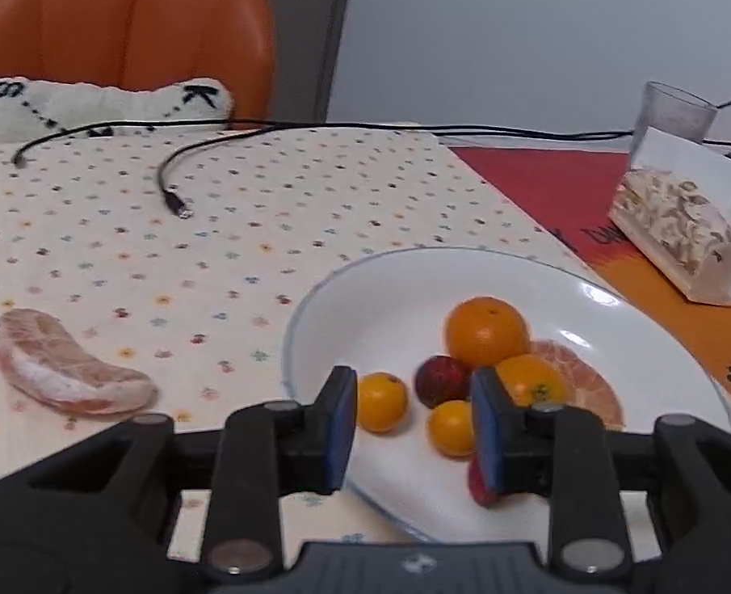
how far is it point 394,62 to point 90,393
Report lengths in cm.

The distance is about 144.5 cm.

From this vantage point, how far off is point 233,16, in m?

Roughly 0.740 m from the viewpoint.

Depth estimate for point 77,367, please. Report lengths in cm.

The depth is 23.7 cm.

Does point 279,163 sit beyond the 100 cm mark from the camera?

nope

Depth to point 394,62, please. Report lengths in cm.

It's about 150.0 cm away.

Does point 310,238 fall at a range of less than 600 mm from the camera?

yep

